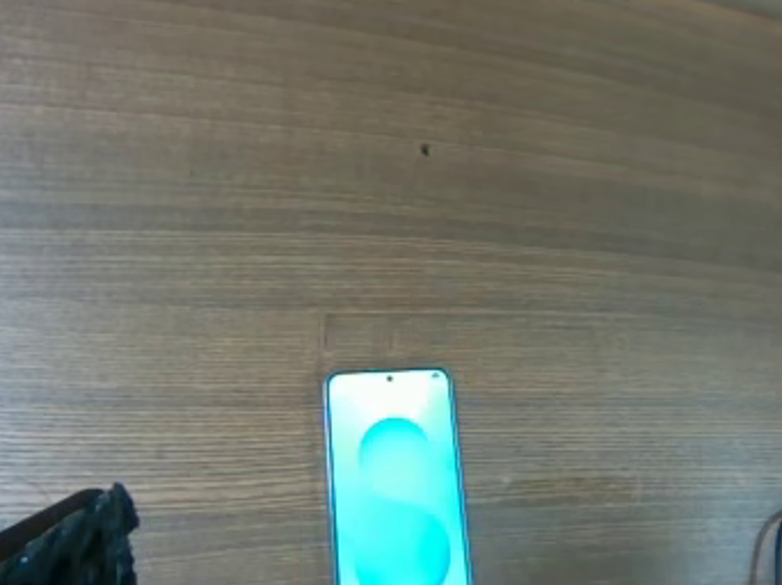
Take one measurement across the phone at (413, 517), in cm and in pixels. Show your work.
True size: about 6.9 cm
Endpoints: (333, 523), (465, 514)
Size in pixels = sqrt((465 - 333)^2 + (523 - 514)^2) = 132 px
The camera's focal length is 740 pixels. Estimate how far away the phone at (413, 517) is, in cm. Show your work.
Distance = focal length * true size / size in pixels = 740 * 6.9 / 132 = 38.7 cm
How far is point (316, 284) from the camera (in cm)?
40.6
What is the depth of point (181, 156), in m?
0.400
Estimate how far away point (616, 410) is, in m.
0.452
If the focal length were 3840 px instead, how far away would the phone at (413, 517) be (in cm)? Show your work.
Distance = focal length * true size / size in pixels = 3840 * 6.9 / 132 = 200.7 cm
